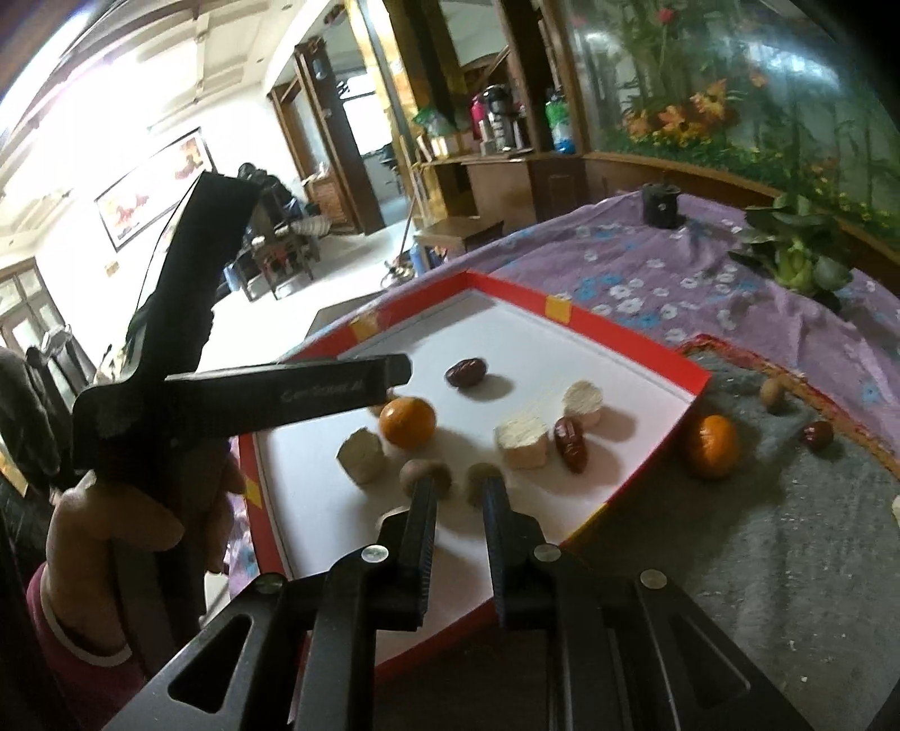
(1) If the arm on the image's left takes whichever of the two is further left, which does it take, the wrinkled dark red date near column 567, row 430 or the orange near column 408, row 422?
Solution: The orange
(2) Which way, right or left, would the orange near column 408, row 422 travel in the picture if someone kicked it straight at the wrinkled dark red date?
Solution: Right
